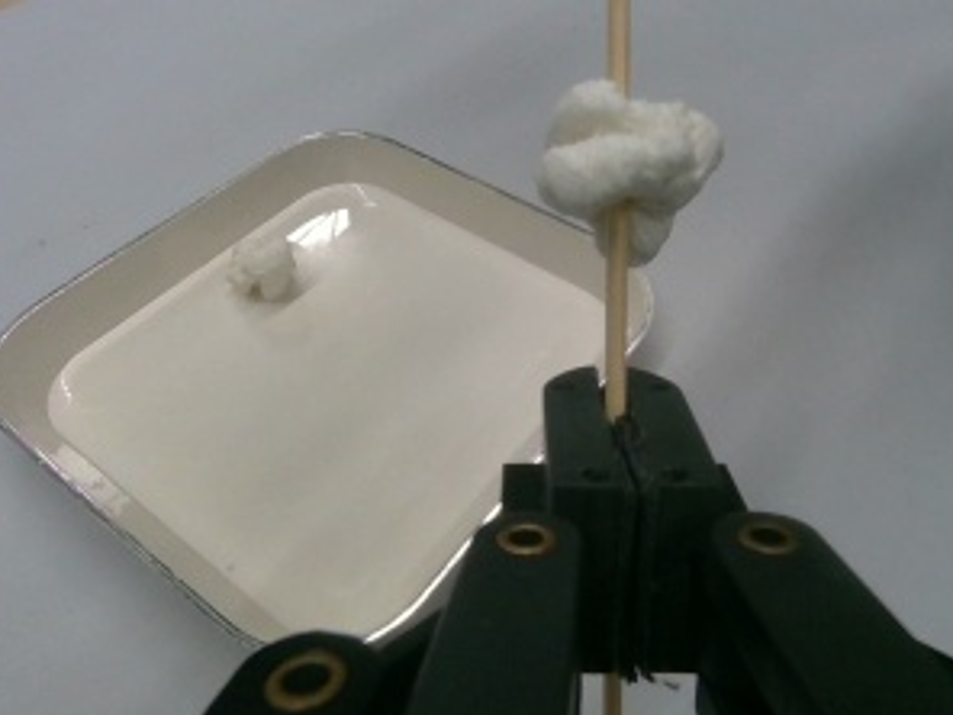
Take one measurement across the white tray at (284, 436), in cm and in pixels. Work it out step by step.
Actual size ≈ 15.2 cm
Edges: (141, 553), (460, 174)
Size in pixels = √((460 - 141)² + (553 - 174)²) = 495 px
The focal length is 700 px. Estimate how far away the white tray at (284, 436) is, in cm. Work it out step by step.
Depth = focal length · actual size / size in pixels = 700 · 15.2 / 495 = 21.5 cm
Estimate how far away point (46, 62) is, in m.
0.318
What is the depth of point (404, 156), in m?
0.250
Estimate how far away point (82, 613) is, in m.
0.168
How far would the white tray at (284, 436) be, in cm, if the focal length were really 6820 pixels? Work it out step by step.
Depth = focal length · actual size / size in pixels = 6820 · 15.2 / 495 = 209.4 cm
